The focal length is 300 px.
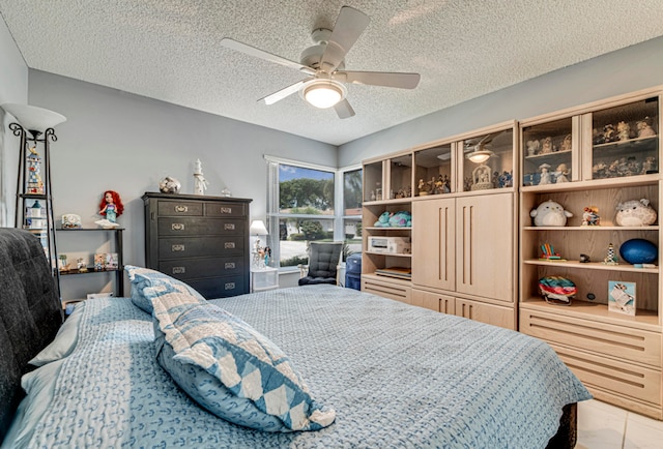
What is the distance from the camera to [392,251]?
368cm

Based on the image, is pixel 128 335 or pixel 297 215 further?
pixel 297 215

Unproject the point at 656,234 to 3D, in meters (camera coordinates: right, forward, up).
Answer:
(2.42, 2.20, -0.07)

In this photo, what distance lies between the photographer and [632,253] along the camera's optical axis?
85.2 inches

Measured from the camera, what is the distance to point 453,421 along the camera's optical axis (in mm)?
877

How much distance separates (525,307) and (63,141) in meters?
4.62

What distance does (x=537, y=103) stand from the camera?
292cm

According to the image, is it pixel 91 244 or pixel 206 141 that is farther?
pixel 206 141

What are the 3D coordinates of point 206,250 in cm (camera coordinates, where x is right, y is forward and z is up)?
(-139, 330, -29)

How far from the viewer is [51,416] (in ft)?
1.96

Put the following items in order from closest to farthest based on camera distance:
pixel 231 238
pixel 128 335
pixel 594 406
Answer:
pixel 128 335 → pixel 594 406 → pixel 231 238

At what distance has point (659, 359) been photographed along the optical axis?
1.95 metres

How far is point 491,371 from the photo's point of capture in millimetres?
1157

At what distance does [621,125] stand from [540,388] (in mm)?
2151

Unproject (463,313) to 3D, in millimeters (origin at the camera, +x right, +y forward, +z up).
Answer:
(1308, 2932, -888)

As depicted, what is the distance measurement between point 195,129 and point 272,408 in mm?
3770

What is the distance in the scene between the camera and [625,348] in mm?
2082

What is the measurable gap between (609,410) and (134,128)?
495 centimetres

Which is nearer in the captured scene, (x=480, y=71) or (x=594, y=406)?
(x=594, y=406)

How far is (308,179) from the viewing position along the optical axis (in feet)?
16.3

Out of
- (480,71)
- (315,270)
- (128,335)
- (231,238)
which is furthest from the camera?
(315,270)

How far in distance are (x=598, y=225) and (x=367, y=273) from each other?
2419 millimetres

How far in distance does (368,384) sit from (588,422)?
197 cm
